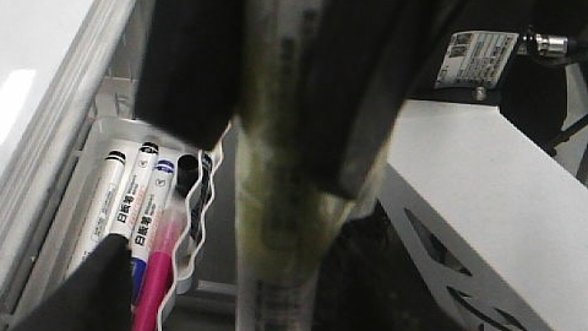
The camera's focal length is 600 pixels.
The Euclidean distance from the gripper fingertips to the marker at (94, 223) is 30.3 centimetres.
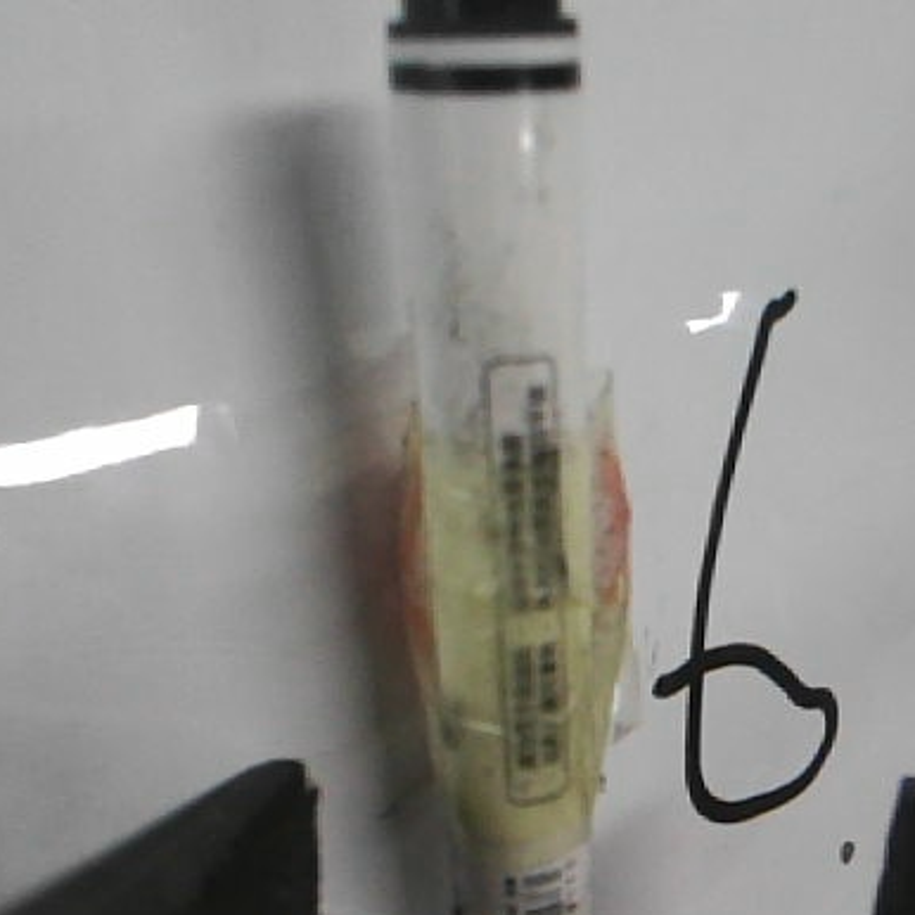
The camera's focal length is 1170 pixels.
The Euclidean distance from the gripper fingertips to the marker at (517, 498) is 3.8 centimetres.
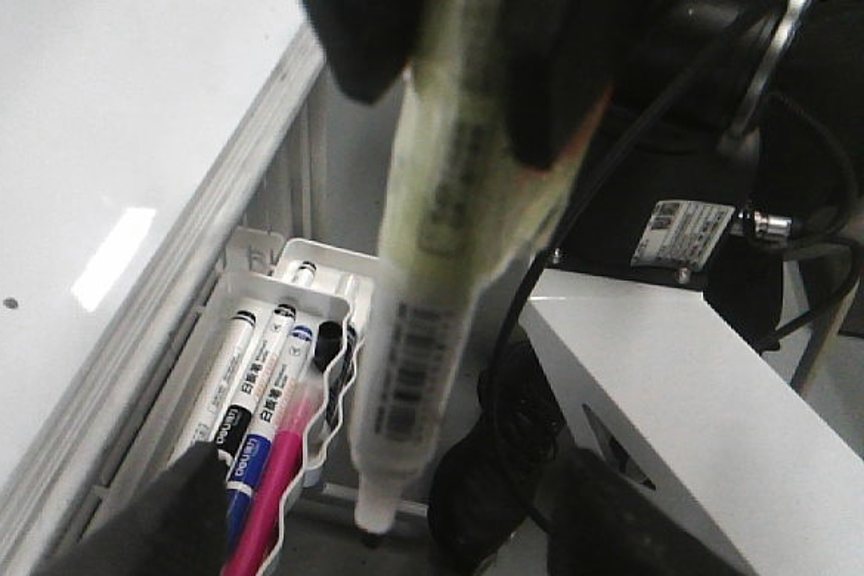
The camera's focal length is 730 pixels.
The Euclidean distance from the gripper fingertips to the marker at (241, 569) is 25.5 centimetres.
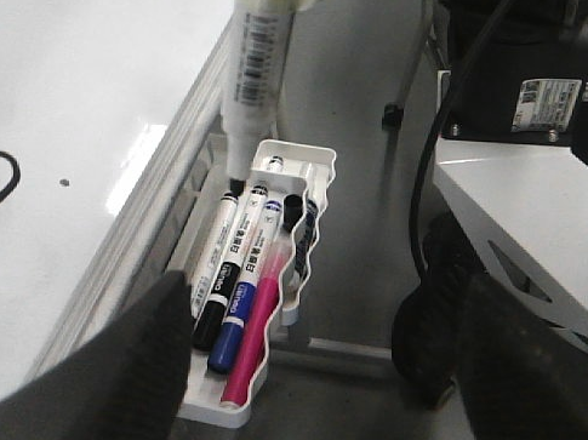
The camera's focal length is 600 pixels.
The Euclidean distance from the gripper fingertips to the marker at (224, 348) is 30.3 centimetres.
